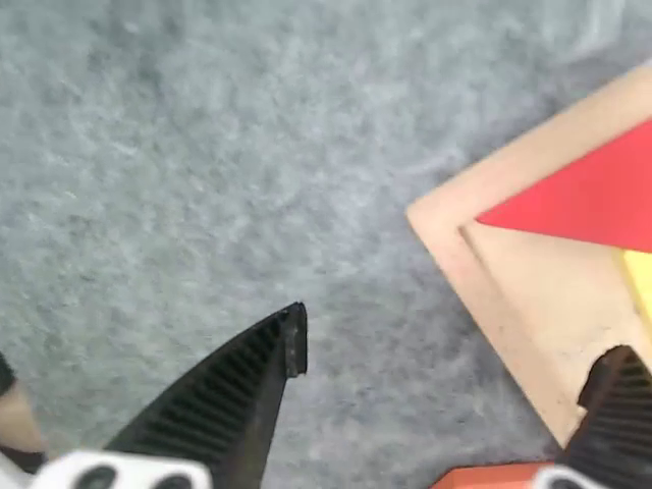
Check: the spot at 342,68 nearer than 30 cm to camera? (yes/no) yes
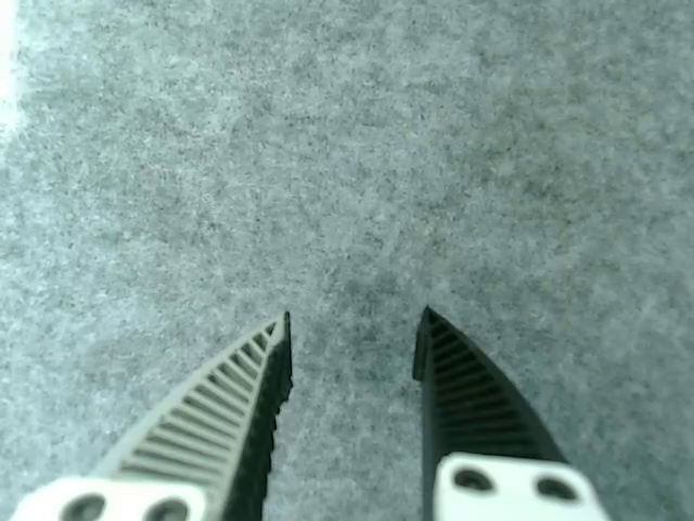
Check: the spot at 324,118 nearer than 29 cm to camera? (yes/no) yes
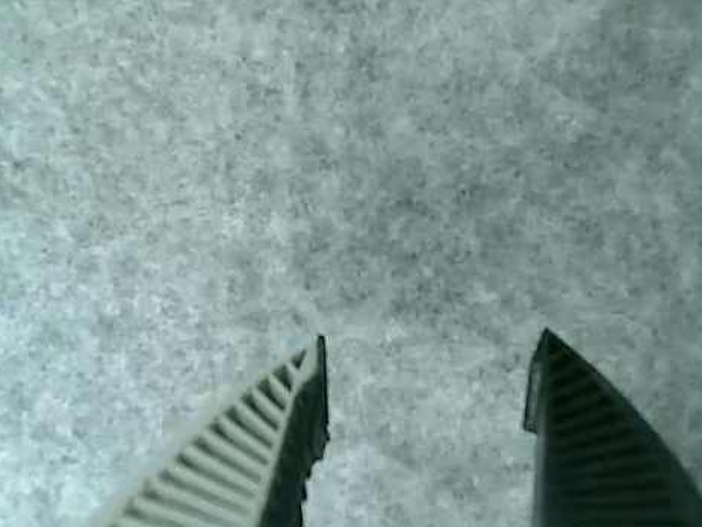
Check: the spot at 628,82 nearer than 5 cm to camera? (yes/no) no
